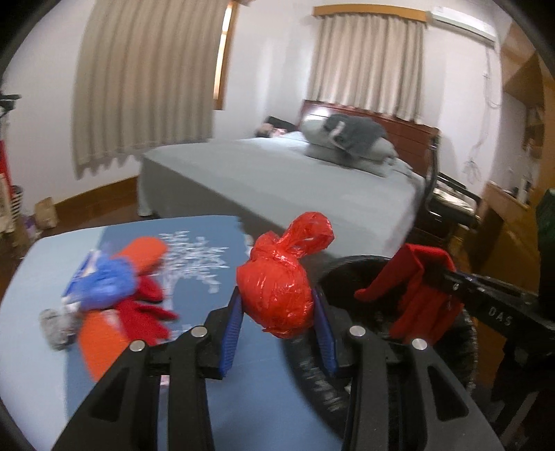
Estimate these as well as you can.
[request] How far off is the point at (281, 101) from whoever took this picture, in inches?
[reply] I'd say 104.9 inches.
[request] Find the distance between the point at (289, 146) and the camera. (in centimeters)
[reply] 189.5 centimeters from the camera.
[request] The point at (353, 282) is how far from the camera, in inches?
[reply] The point at (353, 282) sits about 14.2 inches away.
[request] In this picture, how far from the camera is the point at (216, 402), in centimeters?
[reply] It's 16.1 centimeters away.
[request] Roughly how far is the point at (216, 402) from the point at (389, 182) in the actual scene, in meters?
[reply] I'd say 1.458 meters.
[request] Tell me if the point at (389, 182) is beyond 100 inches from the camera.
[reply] No.
